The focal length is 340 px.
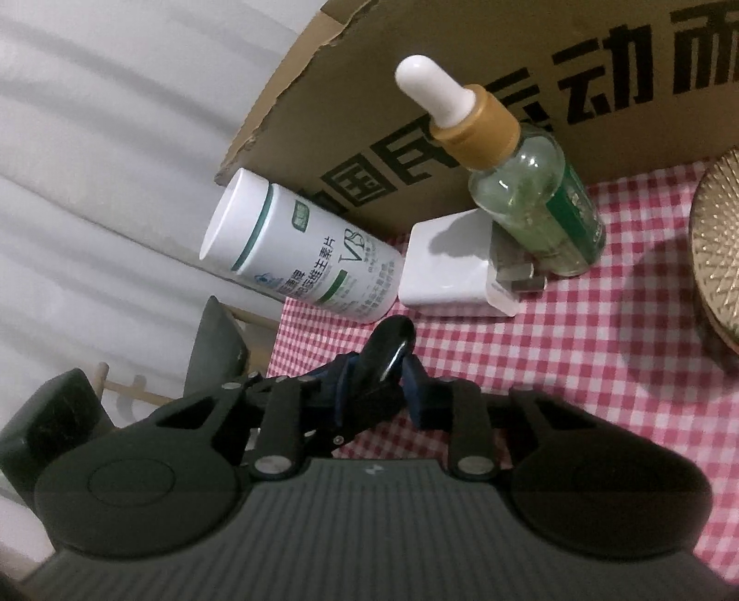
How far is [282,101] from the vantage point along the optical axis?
0.419 ft

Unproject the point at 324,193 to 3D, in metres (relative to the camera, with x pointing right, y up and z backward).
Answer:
(-0.031, 0.057, -0.203)

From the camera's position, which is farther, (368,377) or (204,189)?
(204,189)

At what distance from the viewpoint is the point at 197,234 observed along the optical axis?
105.1cm

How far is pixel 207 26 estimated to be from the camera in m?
0.962

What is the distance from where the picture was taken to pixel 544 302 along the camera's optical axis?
0.167 metres

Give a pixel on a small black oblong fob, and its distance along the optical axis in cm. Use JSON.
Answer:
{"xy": [388, 347], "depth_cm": 13.8}

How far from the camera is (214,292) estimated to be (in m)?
1.085

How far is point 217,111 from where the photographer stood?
1.063m

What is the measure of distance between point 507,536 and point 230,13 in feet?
5.462

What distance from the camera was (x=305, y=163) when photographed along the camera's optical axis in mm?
174

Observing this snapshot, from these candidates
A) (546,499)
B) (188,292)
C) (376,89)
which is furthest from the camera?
(188,292)

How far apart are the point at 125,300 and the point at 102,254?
16.9 cm

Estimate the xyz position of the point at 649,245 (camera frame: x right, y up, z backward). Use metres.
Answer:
(0.136, 0.021, -0.131)

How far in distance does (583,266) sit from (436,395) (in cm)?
10.7

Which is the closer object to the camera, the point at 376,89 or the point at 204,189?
the point at 376,89

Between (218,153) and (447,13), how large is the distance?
4.046ft

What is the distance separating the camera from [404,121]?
13.8cm
